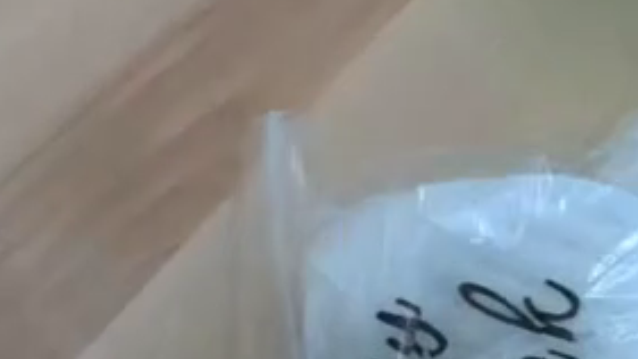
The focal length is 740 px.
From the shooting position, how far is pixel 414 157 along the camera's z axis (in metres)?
0.139

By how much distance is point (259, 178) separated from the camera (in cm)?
13.0

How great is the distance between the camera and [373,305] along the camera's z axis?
0.398ft

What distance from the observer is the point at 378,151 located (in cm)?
13.8

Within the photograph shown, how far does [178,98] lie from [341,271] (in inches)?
1.63

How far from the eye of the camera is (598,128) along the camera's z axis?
0.501ft

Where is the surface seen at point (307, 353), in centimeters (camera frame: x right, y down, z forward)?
(-0.2, 2.8, 11.8)

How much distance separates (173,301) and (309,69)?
0.050 m

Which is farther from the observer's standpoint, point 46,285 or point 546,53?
point 546,53

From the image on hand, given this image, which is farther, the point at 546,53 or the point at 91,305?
the point at 546,53

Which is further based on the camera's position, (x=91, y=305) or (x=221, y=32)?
(x=221, y=32)

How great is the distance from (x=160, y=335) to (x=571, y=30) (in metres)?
0.105

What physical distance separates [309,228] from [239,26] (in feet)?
0.131

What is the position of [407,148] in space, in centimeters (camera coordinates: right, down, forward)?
(1.7, -0.5, 14.0)

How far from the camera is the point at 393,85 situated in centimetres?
14.3

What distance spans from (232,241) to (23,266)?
33 millimetres

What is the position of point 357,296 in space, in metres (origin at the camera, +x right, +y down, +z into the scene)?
(0.006, 0.020, 0.122)

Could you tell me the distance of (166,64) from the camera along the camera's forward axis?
0.436 ft

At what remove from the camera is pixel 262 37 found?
0.139 meters

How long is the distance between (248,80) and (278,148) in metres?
0.014

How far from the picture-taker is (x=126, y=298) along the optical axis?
4.62 inches
